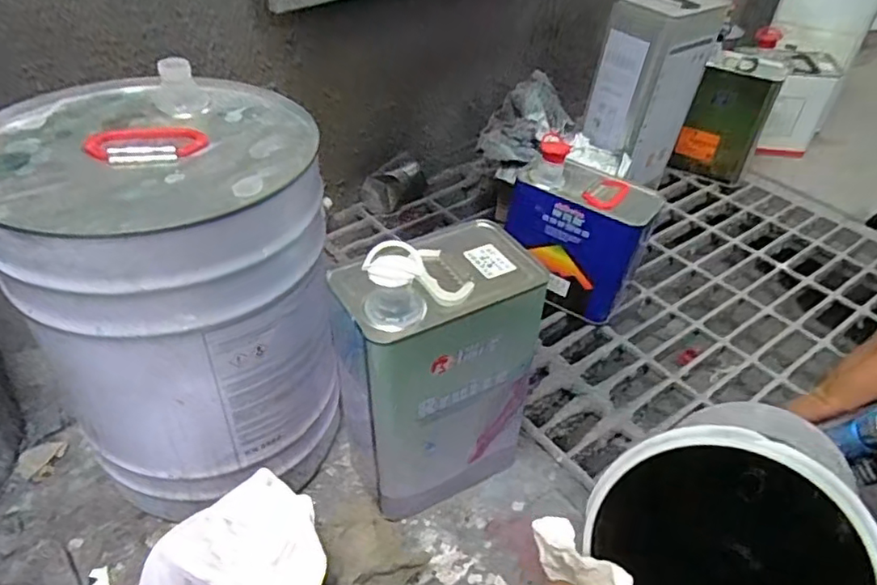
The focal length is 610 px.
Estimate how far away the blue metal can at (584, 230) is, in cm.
82.0
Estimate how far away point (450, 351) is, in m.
0.522
